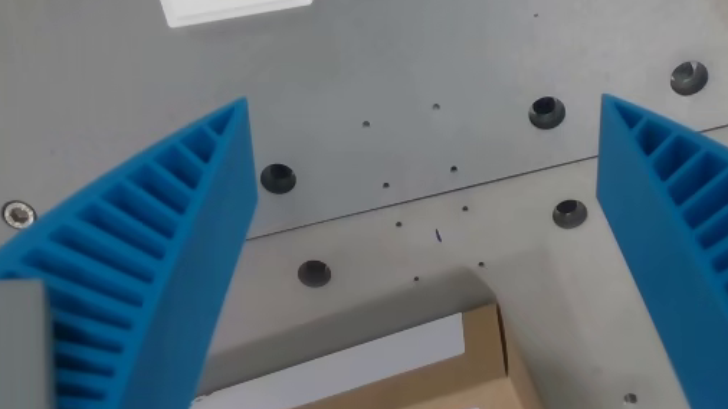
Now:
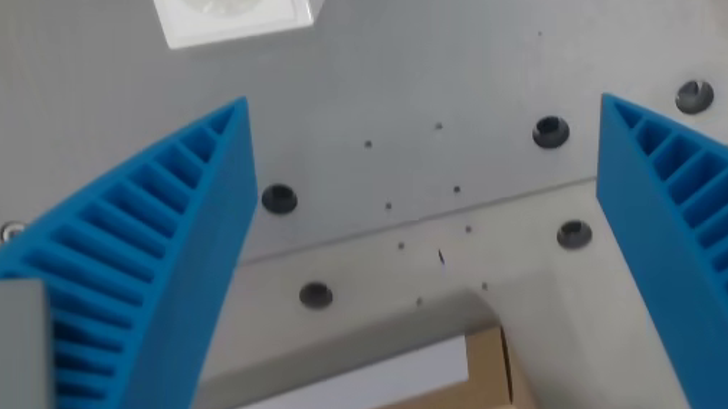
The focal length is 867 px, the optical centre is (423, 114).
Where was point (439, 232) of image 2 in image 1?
[436, 211]
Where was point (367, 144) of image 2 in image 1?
[365, 124]
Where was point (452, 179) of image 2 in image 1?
[449, 159]
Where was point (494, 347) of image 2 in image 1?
[490, 323]
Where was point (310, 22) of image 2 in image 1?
[308, 1]
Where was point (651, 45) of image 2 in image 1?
[645, 26]
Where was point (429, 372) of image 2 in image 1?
[426, 348]
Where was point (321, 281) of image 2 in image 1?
[319, 259]
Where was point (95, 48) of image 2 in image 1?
[97, 28]
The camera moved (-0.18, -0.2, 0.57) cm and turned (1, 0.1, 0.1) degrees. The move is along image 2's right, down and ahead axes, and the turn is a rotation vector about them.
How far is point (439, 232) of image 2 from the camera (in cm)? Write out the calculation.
Same point in image 1: (436, 211)
Lens distortion: small
With the camera's turn undone = (436, 211) rotated by (-1, -0.1, -0.1) degrees = (435, 226)
Parallax in y = 226 - 232 = -6 px, too small to triangulate
Estimated depth ≈ 45.0 cm
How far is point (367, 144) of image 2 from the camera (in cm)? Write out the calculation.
Same point in image 1: (365, 124)
Lens distortion: small
With the camera's turn undone = (365, 124) rotated by (-1, -0.1, -0.1) degrees = (363, 139)
Parallax in y = 139 - 144 = -5 px, too small to triangulate
Estimated depth ≈ 42.8 cm
